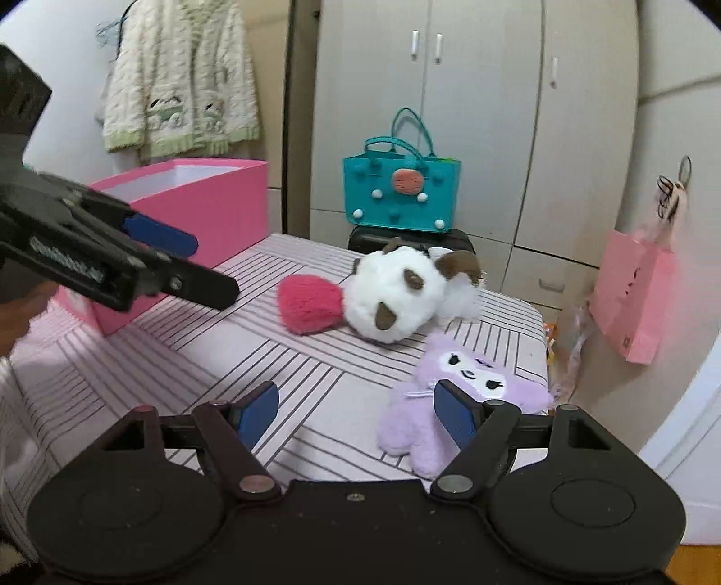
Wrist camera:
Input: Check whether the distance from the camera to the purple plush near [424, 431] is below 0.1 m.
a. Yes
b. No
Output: b
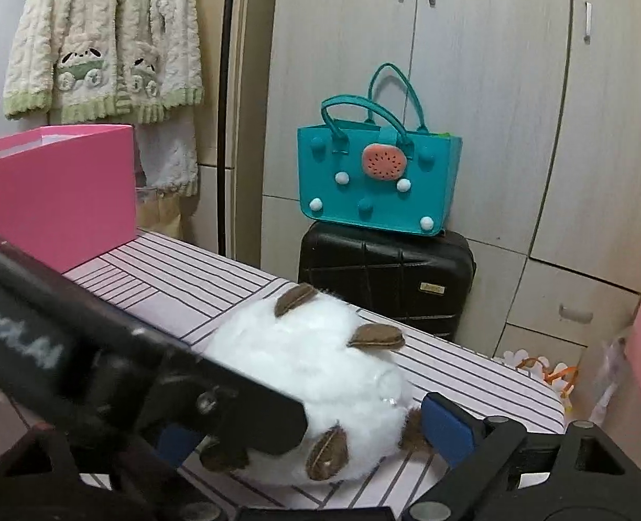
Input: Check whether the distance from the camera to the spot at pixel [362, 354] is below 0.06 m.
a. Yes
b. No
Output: b
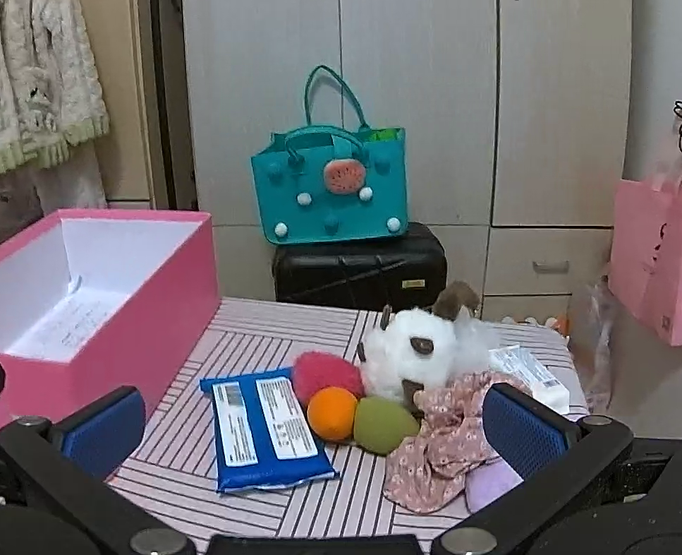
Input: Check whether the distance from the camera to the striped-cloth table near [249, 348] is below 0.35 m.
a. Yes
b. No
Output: b
